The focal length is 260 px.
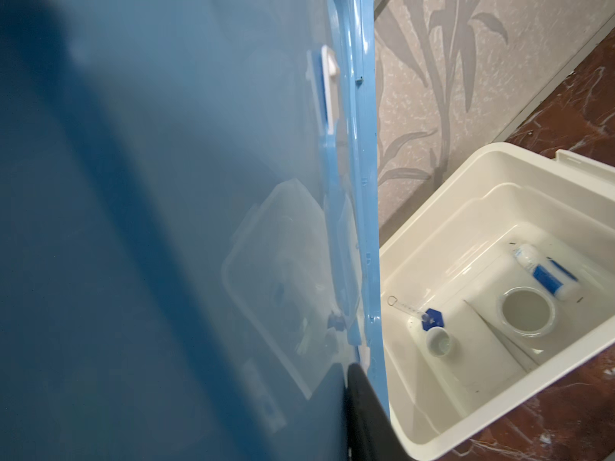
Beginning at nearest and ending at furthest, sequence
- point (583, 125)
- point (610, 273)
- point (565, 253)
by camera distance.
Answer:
point (610, 273) → point (565, 253) → point (583, 125)

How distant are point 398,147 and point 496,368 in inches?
15.25

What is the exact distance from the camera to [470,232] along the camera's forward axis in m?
0.43

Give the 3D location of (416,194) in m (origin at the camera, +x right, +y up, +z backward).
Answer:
(0.249, 0.078, -0.580)

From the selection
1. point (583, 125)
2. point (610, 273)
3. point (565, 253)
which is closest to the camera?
point (610, 273)

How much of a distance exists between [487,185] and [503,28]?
0.28 meters

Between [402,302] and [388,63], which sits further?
[402,302]

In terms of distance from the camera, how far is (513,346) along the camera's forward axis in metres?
0.38

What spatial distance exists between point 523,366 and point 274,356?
0.46 metres

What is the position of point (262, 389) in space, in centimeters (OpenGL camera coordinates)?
(-1.0, -3.5, -6.1)

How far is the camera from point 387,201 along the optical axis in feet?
1.87

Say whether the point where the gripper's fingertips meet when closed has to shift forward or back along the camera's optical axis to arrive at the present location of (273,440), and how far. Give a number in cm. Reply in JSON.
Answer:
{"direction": "back", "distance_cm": 3.3}

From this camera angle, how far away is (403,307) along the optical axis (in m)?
0.50

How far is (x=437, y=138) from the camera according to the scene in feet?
1.71

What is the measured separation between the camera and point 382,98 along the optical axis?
0.45m

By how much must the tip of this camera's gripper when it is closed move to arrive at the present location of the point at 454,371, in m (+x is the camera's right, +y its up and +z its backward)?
(0.242, -0.168, -0.326)

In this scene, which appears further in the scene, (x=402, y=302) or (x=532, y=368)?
(x=402, y=302)

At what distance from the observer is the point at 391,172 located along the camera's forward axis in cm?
53.4

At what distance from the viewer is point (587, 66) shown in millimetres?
449

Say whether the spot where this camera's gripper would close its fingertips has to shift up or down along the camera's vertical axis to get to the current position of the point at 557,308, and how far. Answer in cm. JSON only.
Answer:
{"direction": "down", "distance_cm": 4.7}

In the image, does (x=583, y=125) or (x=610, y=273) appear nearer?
(x=610, y=273)

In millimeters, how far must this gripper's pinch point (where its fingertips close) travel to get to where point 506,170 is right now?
403

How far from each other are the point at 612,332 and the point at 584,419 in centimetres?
19.1

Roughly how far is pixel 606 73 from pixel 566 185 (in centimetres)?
34.1

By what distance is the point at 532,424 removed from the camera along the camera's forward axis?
334mm

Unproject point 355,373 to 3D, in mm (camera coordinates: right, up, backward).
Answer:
(16, -44, -84)

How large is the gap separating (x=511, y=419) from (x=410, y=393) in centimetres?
14.8
